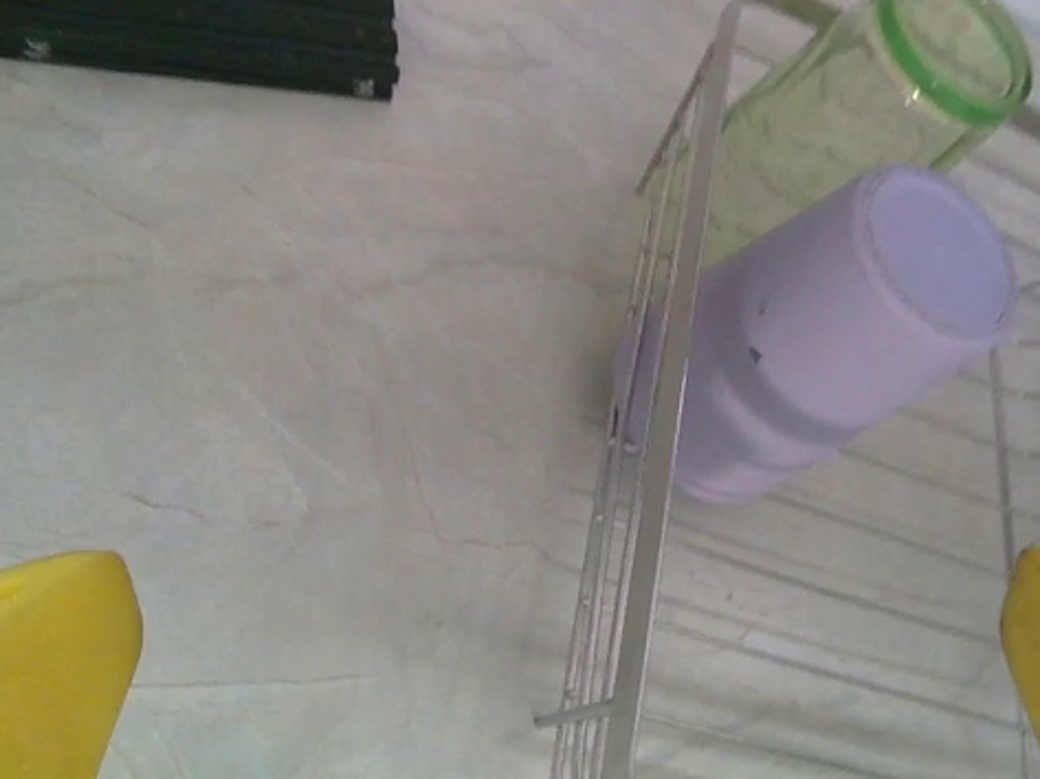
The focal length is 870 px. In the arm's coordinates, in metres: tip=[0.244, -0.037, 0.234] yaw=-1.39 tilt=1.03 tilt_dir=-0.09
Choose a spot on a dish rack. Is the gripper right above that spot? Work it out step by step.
Dish rack: at (821, 615)
Where the gripper would land: (284, 709)
Gap right in the picture ≈ 0.210 m
Gap up in the picture ≈ 0.037 m
Picture right, in the arm's axes = (cos(yaw), sin(yaw)) = (cos(-1.39), sin(-1.39)) = (0.180, -0.984)
Picture up, in the arm's axes = (-sin(yaw), cos(yaw)) = (0.984, 0.180)
Move = gap right × picture right + gap up × picture up = 0.210 × (0.180, -0.984) + 0.037 × (0.984, 0.180) = (0.074, -0.200) m
New position = tip + move = (0.244, -0.037) + (0.074, -0.200) = (0.318, -0.237) m
Distance to move = √(0.074² + (-0.200)²) = 0.213 m
Lined up (within 0.02 m)? 0.213 ≥ 0.02, so no
